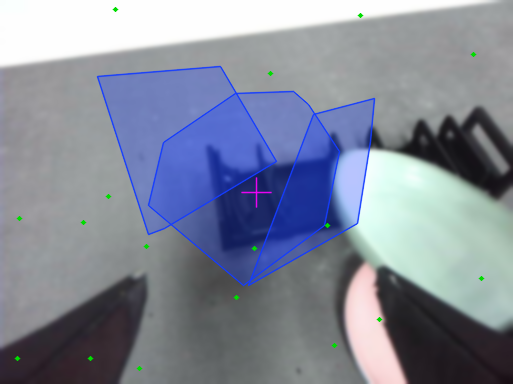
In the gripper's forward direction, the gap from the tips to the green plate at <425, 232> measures 19.4 cm.
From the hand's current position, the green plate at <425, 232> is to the right.
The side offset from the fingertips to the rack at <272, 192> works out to 1.3 cm right.
